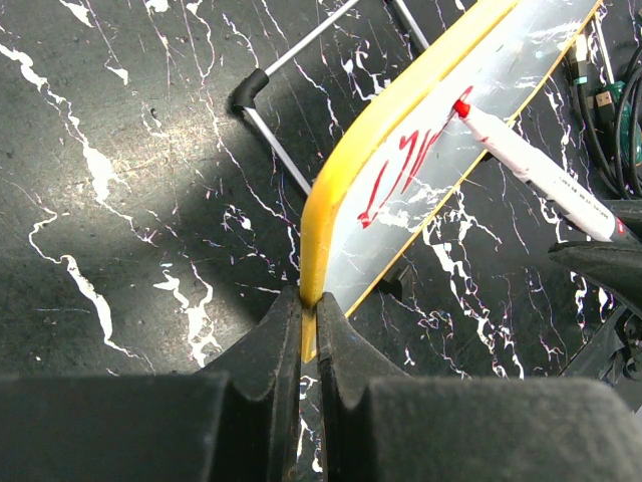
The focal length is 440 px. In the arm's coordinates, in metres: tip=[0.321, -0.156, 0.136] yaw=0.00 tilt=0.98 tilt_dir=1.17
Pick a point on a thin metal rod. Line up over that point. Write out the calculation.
Thin metal rod: at (250, 110)
Going straight down, the gripper lands at: (208, 273)
Error right in the picture ≈ 0.022 m
Error up in the picture ≈ 0.096 m
Picture right, in the arm's axes = (cos(yaw), sin(yaw)) = (cos(0.00), sin(0.00)) = (1.000, 0.000)
Picture up, in the arm's axes = (-sin(yaw), cos(yaw)) = (0.000, 1.000)
Move = error right × picture right + error up × picture up = 0.022 × (1.000, 0.000) + 0.096 × (0.000, 1.000) = (0.022, 0.096) m
New position = tip + move = (0.321, -0.156) + (0.022, 0.096) = (0.343, -0.060) m
Length of the move = √(0.022² + 0.096²) = 0.098 m
Lined up to begin with (within 0.02 m)? 0.098 ≥ 0.02, so no
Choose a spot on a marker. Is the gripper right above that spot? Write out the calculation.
Marker: at (522, 158)
Going straight down, the gripper lands at: (208, 273)
Error right in the picture ≈ 0.043 m
Error up in the picture ≈ 0.043 m
Picture right, in the arm's axes = (cos(yaw), sin(yaw)) = (cos(0.00), sin(0.00)) = (1.000, 0.000)
Picture up, in the arm's axes = (-sin(yaw), cos(yaw)) = (0.000, 1.000)
Move = error right × picture right + error up × picture up = 0.043 × (1.000, 0.000) + 0.043 × (0.000, 1.000) = (0.043, 0.043) m
New position = tip + move = (0.321, -0.156) + (0.043, 0.043) = (0.364, -0.113) m
Length of the move = √(0.043² + 0.043²) = 0.061 m
Lined up (within 0.02 m)? 0.061 ≥ 0.02, so no
